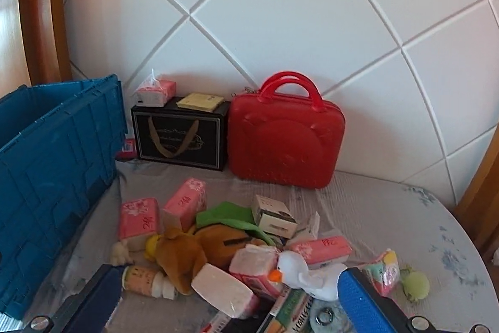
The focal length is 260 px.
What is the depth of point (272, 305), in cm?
42.5
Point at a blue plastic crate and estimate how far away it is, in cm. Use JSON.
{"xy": [35, 159], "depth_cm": 35.5}
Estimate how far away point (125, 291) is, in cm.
46.7
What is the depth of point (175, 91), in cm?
76.3
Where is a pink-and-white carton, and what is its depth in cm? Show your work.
Position in the image: (179, 212)
Edges: (173, 195), (195, 215)
Apparent size = √((195 − 173)² + (215 − 195)²) = 30 px
Real size ≈ 6.6 cm
Distance = focal length × real size ÷ apparent size = 260 × 6.6 ÷ 30 = 57.2 cm
